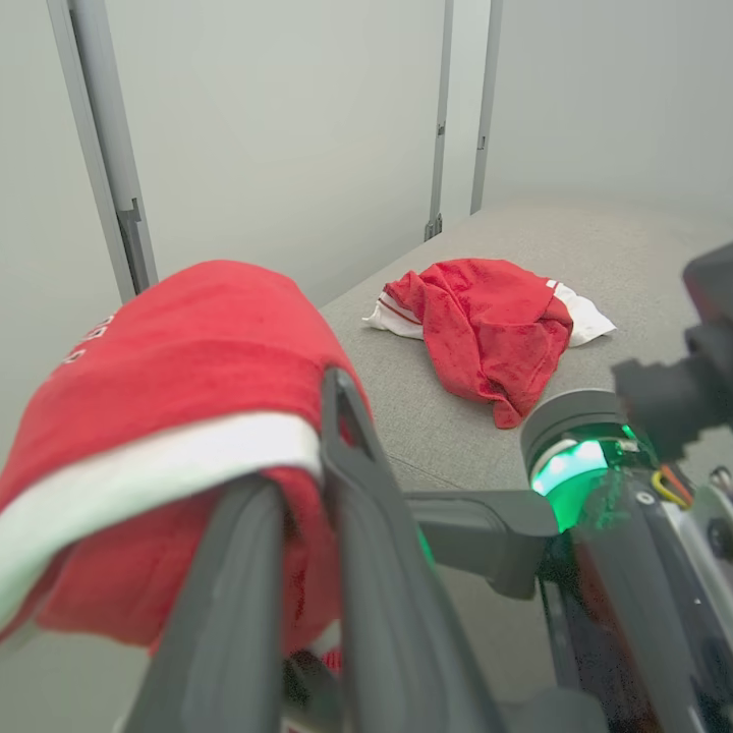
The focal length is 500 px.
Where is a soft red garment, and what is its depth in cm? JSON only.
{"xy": [487, 308], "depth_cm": 48.8}
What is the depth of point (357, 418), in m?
0.088
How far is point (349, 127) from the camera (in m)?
1.093
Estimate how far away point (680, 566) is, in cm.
9.8
